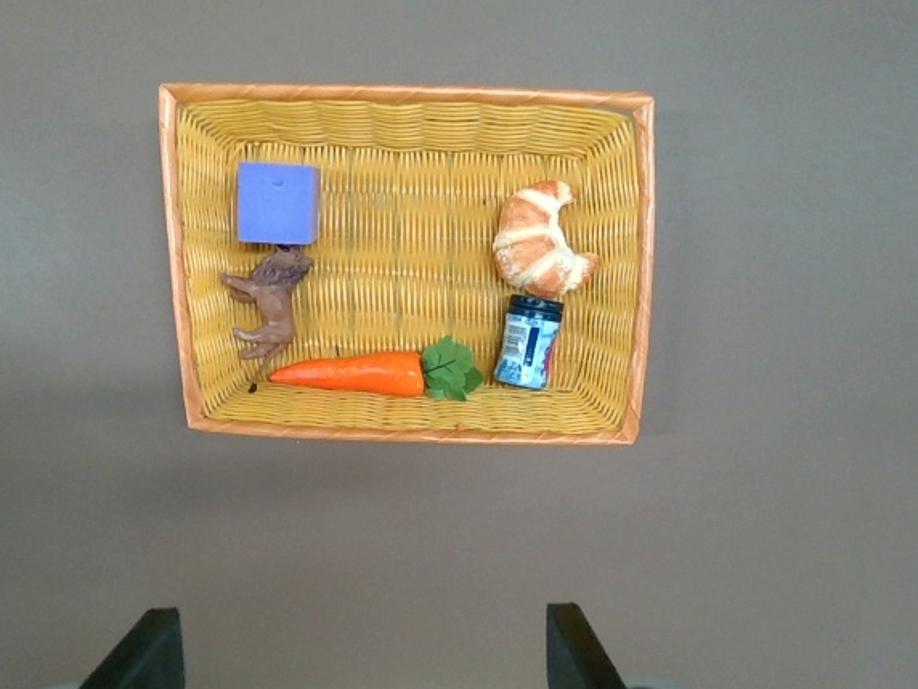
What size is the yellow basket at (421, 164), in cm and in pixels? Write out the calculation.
Actual span ≈ 39.4 cm
Edges: (170, 260), (650, 267)
Apparent span = √((650 - 170)² + (267 - 260)²) = 480 px
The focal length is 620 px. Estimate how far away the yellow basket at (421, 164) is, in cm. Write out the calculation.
Depth = focal length × actual span / apparent span = 620 × 39.4 / 480 = 50.9 cm
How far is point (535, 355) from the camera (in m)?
0.539
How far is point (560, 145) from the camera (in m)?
0.530
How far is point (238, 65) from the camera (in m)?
0.541
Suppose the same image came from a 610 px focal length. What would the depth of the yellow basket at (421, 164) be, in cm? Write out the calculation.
Depth = focal length × actual span / apparent span = 610 × 39.4 / 480 = 50.1 cm
